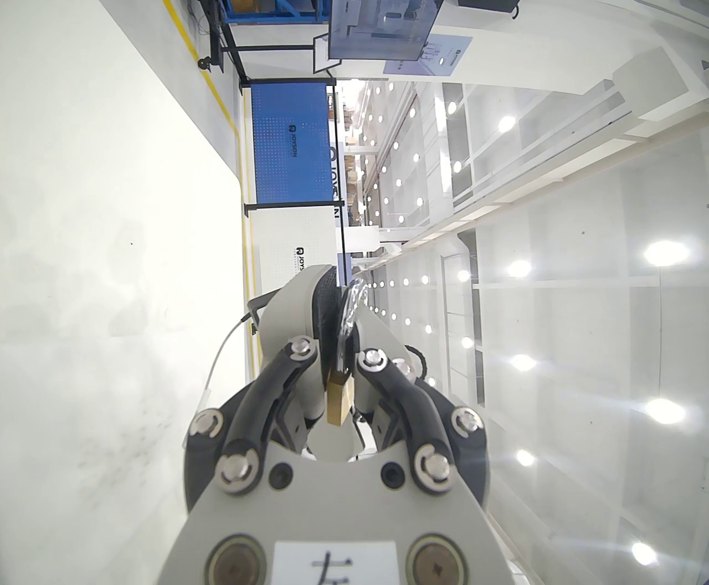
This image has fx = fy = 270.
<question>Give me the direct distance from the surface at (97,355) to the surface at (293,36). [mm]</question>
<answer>3500 millimetres</answer>
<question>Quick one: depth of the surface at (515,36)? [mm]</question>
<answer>2476 millimetres</answer>
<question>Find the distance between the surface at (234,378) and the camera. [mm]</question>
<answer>594 millimetres</answer>
